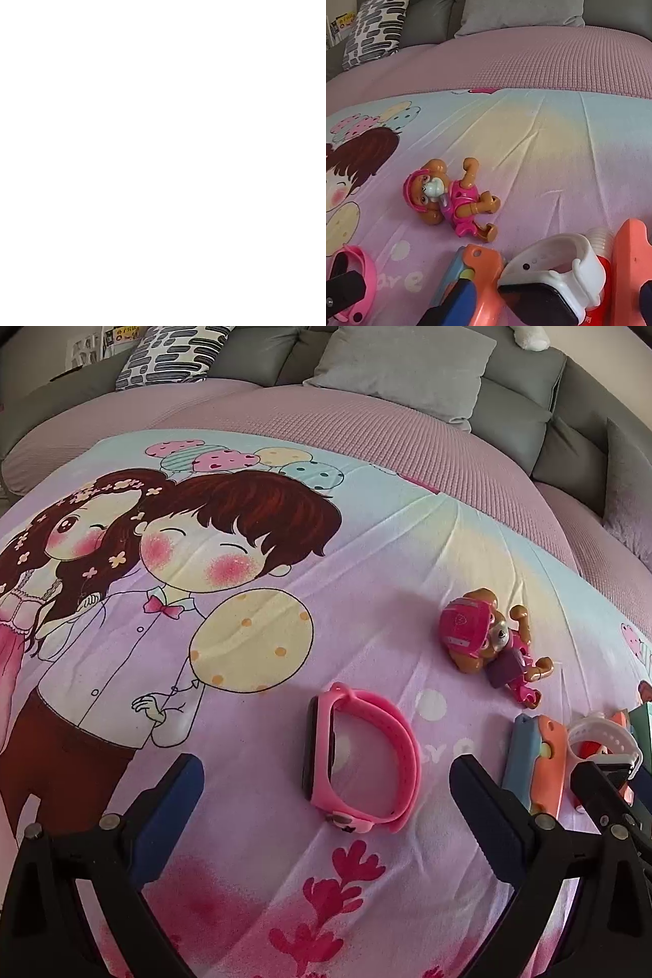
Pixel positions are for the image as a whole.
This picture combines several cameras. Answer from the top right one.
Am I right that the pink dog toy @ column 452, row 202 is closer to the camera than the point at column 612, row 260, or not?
Nope.
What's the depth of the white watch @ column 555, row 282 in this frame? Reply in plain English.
Approximately 9.0 cm.
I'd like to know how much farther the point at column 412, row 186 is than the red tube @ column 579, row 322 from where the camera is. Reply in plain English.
Close to 9.9 cm.
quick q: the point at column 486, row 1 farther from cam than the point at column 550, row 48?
Yep.
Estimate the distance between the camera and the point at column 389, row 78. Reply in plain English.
Depth: 60.7 cm.
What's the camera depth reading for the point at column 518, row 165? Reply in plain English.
Its depth is about 21.8 cm.
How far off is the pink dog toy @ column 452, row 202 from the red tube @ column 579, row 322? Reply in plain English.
Around 11.4 cm, point to point.
